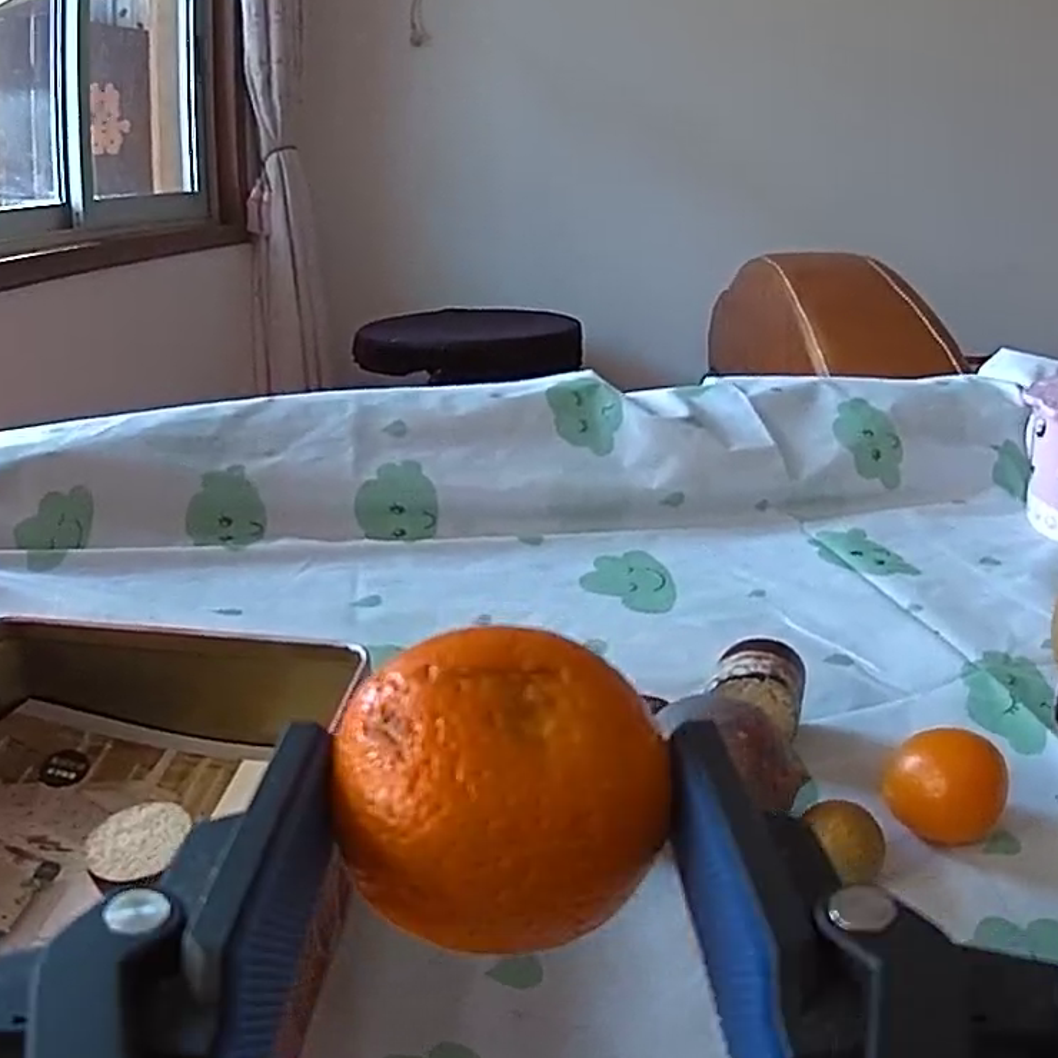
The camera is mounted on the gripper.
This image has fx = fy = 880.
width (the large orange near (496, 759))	4.2 cm
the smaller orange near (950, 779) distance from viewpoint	22.2 cm
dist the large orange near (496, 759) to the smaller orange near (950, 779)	18.4 cm
